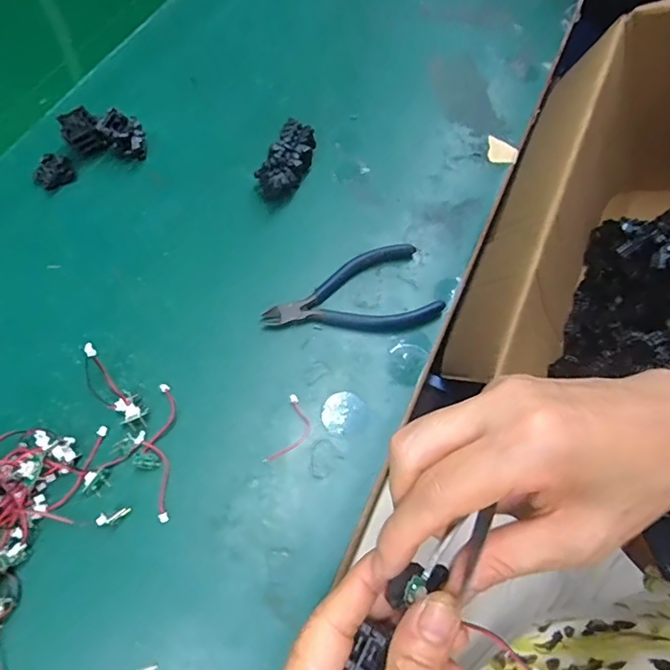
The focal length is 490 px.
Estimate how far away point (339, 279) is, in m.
0.332
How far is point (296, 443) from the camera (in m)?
0.295
